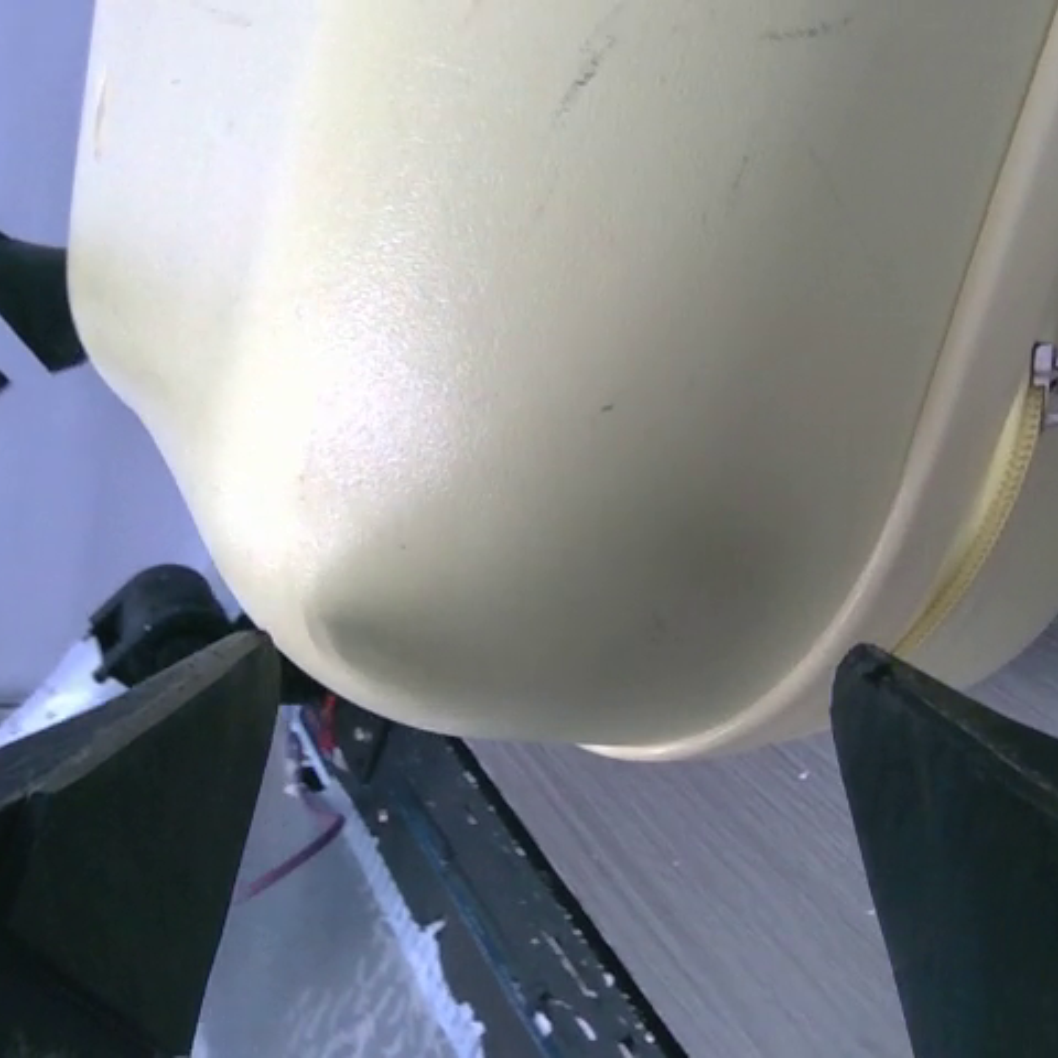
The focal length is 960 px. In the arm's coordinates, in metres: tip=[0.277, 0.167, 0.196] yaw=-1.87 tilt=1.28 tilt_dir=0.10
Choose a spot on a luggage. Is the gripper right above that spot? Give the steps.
Luggage: pixel (631, 318)
Spot straight below the gripper: (551, 656)
Error right in the image ~ 0.029 m
Error up in the image ~ 0.044 m
Image right, in the arm's axes = (cos(yaw), sin(yaw)) = (cos(-1.87), sin(-1.87)) = (-0.295, -0.956)
Image up, in the arm's axes = (-sin(yaw), cos(yaw)) = (0.956, -0.295)
Move = error right * image right + error up * image up = 0.029 * (-0.295, -0.956) + 0.044 * (0.956, -0.295) = (0.034, -0.041) m
New position = tip + move = (0.277, 0.167) + (0.034, -0.041) = (0.311, 0.126) m
Distance to move = sqrt(0.034**2 + (-0.041)**2) = 0.053 m
Lined up (within 0.02 m)? 0.053 >= 0.02, so no
